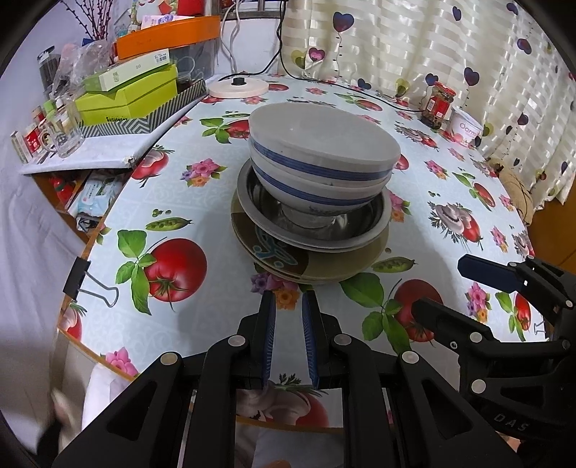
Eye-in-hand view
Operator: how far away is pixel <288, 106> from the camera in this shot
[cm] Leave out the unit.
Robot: 16
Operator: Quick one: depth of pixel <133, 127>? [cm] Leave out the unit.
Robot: 31
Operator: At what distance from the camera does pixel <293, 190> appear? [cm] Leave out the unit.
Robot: 13
